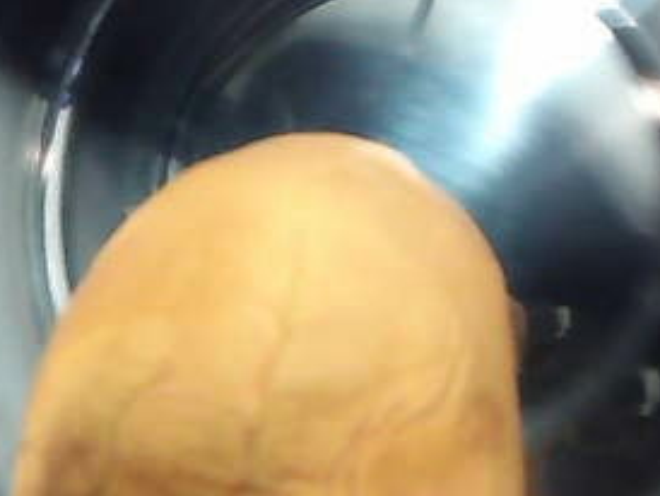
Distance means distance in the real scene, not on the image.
| point (x=225, y=30) distance from point (x=59, y=73) | 5 centimetres |
| point (x=155, y=347) distance from viewpoint | 9 centimetres |
| nearer to lens (point (x=425, y=352) / point (x=242, y=49)) | Point (x=425, y=352) |
| range point (x=425, y=352) to point (x=266, y=75) | 23 centimetres |
| 3D distance between point (x=155, y=347) and point (x=242, y=49) | 23 centimetres |
| depth of point (x=266, y=75) | 31 centimetres |
| point (x=225, y=30) depth | 31 centimetres |
